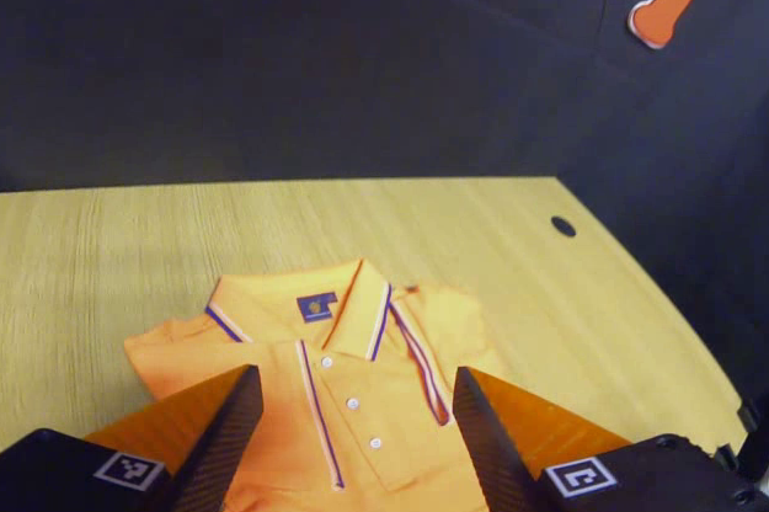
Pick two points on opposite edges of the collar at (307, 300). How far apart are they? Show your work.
Real size ~ 15.4 cm
Edge pixels: (216, 287), (386, 312)
Apparent size = sqrt((386 - 216)**2 + (312 - 287)**2) = 172 px
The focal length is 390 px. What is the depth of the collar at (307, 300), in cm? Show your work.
Distance from the camera = focal length * real size / apparent size = 390 * 15.4 / 172 = 34.9 cm
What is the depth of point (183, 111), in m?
0.347
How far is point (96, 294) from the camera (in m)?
0.282
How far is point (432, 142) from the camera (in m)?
0.507
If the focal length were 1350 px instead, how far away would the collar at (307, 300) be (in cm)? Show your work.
Distance from the camera = focal length * real size / apparent size = 1350 * 15.4 / 172 = 120.9 cm
